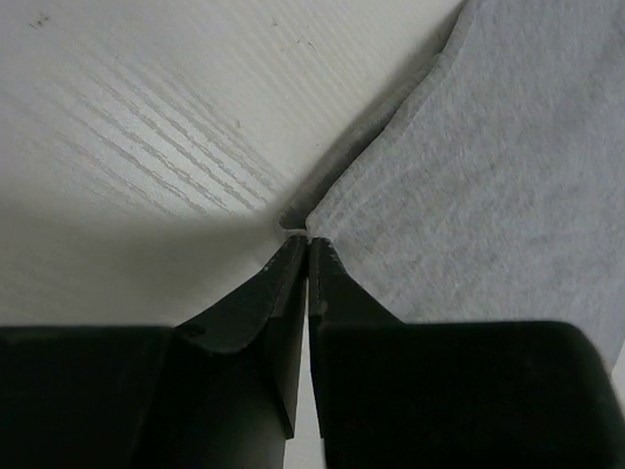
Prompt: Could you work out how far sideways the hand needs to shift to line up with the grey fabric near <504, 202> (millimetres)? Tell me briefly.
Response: It comes to 109 millimeters right.

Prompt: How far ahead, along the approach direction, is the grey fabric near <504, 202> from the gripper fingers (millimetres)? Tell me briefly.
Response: I'd say 79 millimeters.

